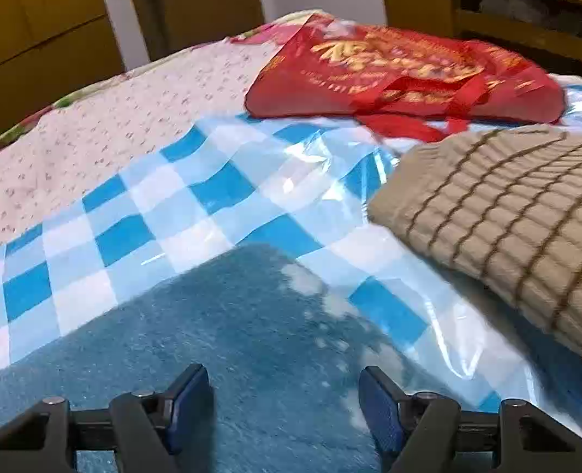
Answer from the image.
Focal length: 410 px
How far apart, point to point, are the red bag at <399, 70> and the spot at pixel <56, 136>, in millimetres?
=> 589
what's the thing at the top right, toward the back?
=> shiny red bag or package
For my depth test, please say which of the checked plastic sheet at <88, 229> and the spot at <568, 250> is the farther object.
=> checked plastic sheet
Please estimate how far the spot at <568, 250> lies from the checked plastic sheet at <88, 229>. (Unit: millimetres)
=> 417
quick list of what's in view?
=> blue fuzzy fabric, checked sheet, red shiny bag or package, beige fabric with dark grid lines, pale speckled surface, black gripper fingers
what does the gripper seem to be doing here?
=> It looks to be reaching for or handling a piece of soft fabric.
